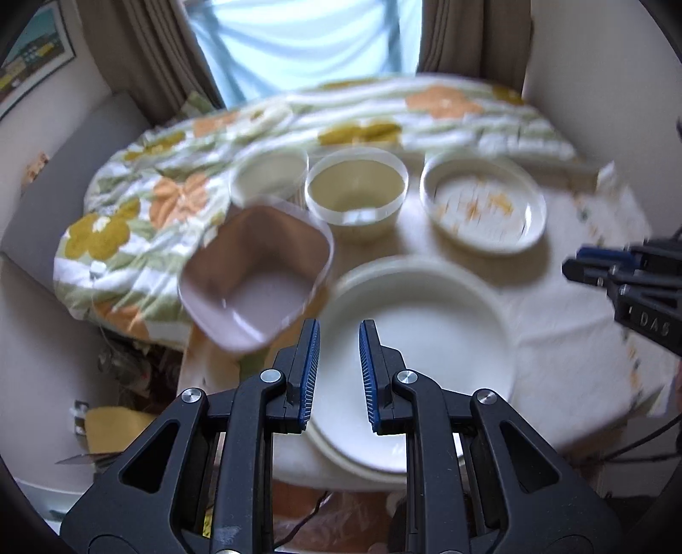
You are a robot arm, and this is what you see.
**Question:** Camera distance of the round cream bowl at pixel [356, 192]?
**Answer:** Its depth is about 33.5 cm.

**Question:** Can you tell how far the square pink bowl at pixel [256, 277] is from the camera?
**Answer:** Somewhere near 31.3 cm.

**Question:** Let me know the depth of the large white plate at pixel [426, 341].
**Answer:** Roughly 24.2 cm from the viewpoint.

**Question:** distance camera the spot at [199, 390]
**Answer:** Approximately 6.8 cm.

